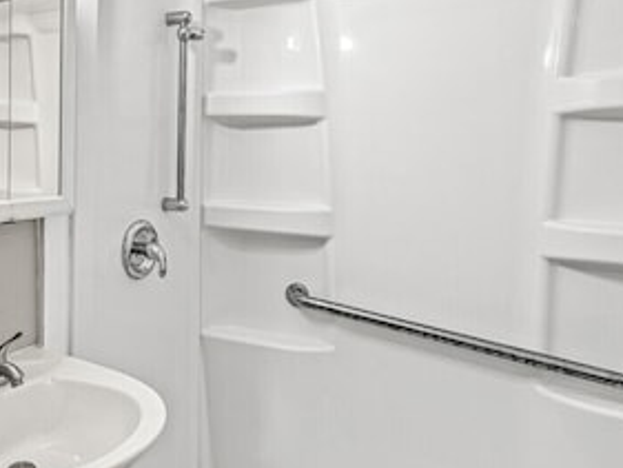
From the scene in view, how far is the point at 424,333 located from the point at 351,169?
1.68 ft

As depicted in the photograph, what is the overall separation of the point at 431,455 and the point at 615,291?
688 millimetres

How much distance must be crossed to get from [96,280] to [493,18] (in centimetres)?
130

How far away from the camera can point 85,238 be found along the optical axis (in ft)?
5.33

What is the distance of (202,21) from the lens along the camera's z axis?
212 centimetres

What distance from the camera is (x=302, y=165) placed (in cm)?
211

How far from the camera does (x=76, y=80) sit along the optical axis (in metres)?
1.51

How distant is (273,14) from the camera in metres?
2.07

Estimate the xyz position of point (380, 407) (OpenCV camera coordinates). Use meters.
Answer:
(0.18, 0.51, 2.13)

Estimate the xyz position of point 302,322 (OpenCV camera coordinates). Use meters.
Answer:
(-0.05, 0.28, 2.20)

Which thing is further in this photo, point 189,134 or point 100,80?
point 189,134

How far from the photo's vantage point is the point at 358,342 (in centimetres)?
214

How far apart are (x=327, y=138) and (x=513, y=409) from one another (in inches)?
35.2

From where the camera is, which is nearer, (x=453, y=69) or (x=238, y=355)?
(x=453, y=69)

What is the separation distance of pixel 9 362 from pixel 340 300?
1.07 meters

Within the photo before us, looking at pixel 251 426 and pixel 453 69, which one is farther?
pixel 251 426

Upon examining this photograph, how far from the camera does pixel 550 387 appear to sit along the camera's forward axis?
195 cm

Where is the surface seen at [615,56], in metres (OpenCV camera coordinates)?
(0.73, -0.46, 1.78)

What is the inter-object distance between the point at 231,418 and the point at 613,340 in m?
1.16

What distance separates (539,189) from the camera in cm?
188

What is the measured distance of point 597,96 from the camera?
176 cm
